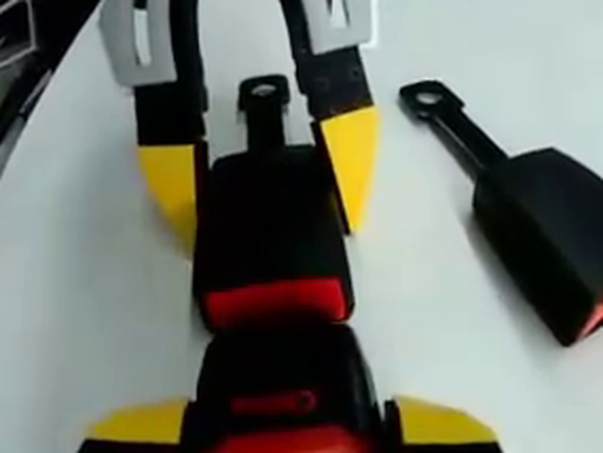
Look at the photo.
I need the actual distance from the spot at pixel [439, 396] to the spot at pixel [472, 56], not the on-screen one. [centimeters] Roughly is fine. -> It comes to 22 cm.
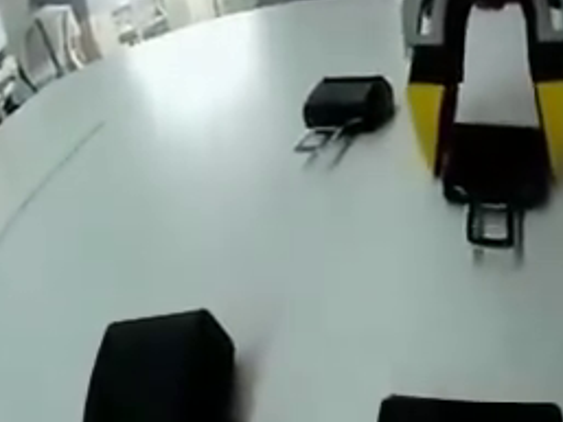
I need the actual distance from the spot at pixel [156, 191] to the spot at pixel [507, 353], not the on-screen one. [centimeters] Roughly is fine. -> It comes to 24 cm.
